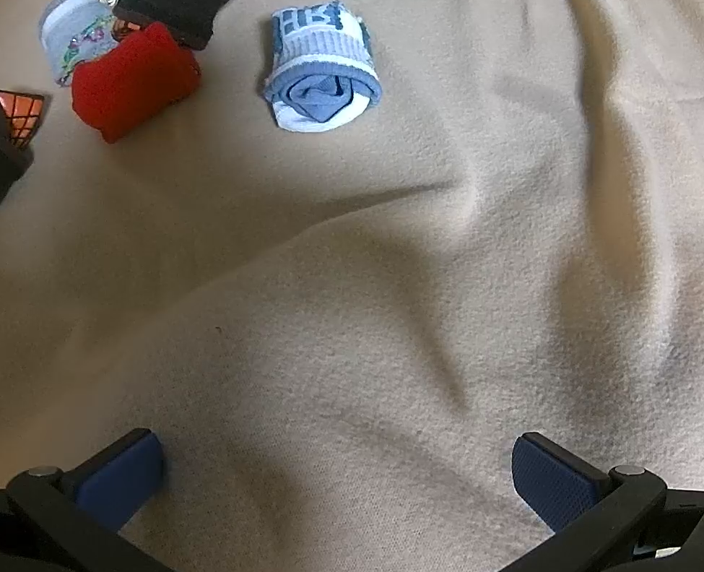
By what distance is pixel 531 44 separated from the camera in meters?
0.304

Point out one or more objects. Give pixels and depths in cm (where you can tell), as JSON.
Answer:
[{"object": "red roll", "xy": [132, 81], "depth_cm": 23.3}, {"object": "blue-and-white roll", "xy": [320, 71]}, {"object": "rumpled beige blanket", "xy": [424, 276]}, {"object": "orange puzzle cube", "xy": [16, 112]}]

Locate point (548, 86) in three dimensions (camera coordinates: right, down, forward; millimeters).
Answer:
(120, -123, 292)

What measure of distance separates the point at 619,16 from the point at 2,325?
17.47 inches

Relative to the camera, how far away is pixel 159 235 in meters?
0.248

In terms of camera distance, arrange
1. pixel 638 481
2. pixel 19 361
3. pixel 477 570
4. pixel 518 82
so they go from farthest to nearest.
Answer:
pixel 518 82, pixel 19 361, pixel 477 570, pixel 638 481

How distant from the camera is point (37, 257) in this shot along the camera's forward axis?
0.819ft

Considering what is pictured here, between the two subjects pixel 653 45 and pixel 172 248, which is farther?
pixel 653 45

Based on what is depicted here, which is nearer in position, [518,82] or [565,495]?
[565,495]

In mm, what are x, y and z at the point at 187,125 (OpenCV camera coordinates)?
(-89, -88, 271)

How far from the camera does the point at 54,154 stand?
0.272m

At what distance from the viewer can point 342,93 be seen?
23.9cm

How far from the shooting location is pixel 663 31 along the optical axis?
1.040 feet

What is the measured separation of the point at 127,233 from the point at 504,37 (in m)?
0.256

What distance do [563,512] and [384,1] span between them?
1.047 feet

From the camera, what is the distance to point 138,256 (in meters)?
0.244

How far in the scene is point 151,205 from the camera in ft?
0.836

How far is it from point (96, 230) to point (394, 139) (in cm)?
16.3
